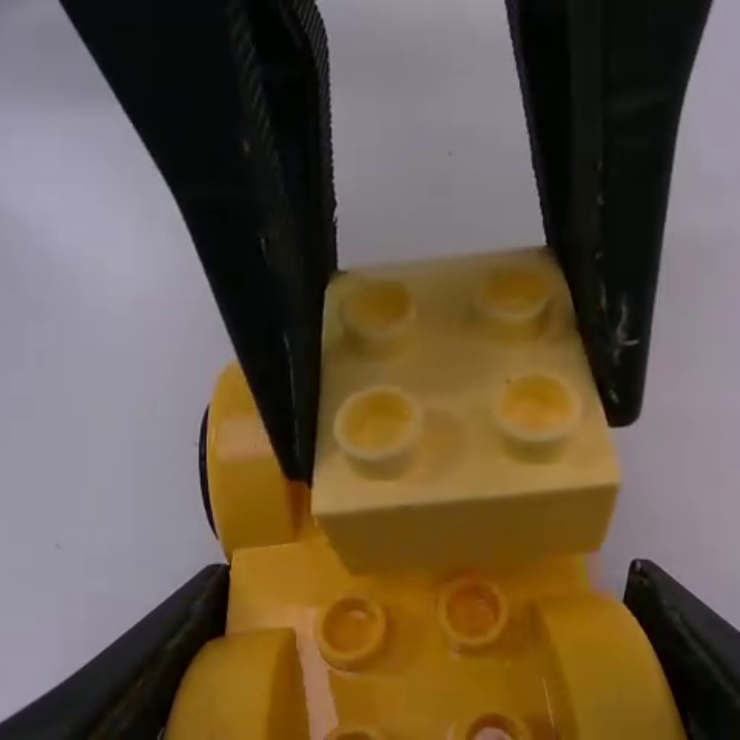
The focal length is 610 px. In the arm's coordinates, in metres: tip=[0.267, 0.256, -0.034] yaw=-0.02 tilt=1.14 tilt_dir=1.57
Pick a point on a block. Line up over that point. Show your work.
Block: pixel (458, 393)
Spot straight below the gripper: (434, 598)
Error right in the image ≈ 0.005 m
Error up in the image ≈ 0.010 m
Image right, in the arm's axes = (cos(yaw), sin(yaw)) = (cos(-0.02), sin(-0.02)) = (1.000, -0.020)
Image up, in the arm's axes = (-sin(yaw), cos(yaw)) = (0.020, 1.000)
Move = error right × image right + error up × image up = 0.005 × (1.000, -0.020) + 0.010 × (0.020, 1.000) = (0.005, 0.010) m
Goal = tip + move = (0.267, 0.256) + (0.005, 0.010) = (0.272, 0.266) m
Distance to move = √(0.005² + 0.010²) = 0.011 m
Lined up before the move (within 0.02 m)? 0.011 < 0.02, so yes
